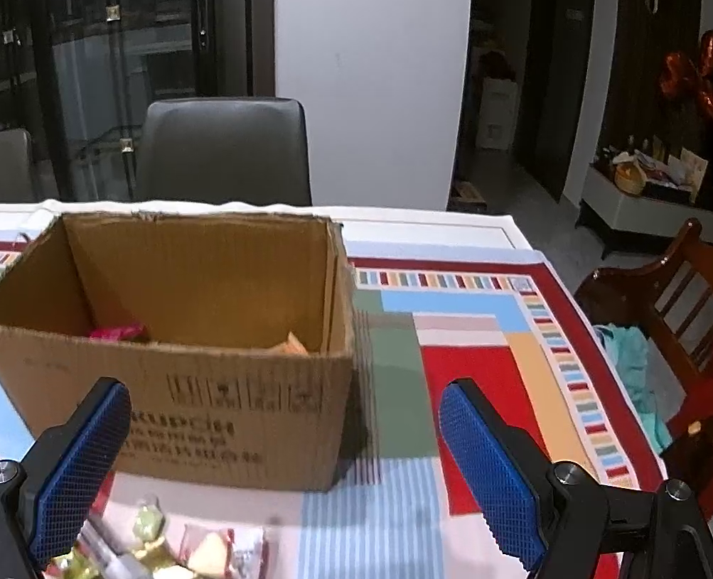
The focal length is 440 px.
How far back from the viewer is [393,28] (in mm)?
1136

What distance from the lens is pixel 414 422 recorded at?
0.361m

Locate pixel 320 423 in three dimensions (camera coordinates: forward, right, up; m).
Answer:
(0.237, -0.019, -0.075)

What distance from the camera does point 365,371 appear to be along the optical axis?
15.95 inches

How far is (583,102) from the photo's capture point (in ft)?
7.345

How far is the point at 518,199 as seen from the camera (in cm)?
261.1

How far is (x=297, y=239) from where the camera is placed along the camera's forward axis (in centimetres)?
32.9

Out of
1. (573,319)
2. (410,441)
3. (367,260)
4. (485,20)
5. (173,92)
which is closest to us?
(410,441)

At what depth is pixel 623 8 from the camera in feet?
5.412

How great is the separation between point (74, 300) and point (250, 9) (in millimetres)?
1126

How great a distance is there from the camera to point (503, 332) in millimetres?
466

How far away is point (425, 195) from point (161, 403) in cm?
135.5

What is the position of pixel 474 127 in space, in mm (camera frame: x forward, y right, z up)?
(3281, 985, 1271)

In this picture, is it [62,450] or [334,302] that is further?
[334,302]

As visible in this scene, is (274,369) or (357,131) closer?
(274,369)

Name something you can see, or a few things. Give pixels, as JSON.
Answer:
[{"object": "pink packet", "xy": [117, 333]}, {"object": "wooden chair", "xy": [706, 329]}, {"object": "clear packet", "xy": [224, 546]}]

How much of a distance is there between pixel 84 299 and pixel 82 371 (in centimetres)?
17.5

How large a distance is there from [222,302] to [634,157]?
2.280m
